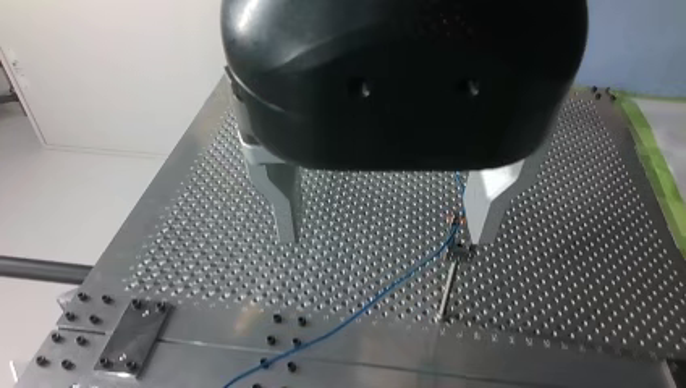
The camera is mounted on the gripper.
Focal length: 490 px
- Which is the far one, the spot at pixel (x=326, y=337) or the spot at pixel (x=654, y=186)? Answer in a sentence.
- The spot at pixel (x=654, y=186) lies farther out.
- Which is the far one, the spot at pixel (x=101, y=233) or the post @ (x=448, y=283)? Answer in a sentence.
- The spot at pixel (x=101, y=233) lies farther out.
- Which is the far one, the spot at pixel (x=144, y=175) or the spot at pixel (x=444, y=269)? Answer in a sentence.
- The spot at pixel (x=144, y=175) lies farther out.
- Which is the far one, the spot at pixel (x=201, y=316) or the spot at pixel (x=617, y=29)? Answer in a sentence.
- The spot at pixel (x=617, y=29) lies farther out.
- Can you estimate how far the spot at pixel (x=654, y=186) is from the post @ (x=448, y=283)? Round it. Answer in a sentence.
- I'd say 47 cm.
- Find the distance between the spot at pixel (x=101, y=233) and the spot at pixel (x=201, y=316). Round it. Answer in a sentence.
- I get 123 cm.
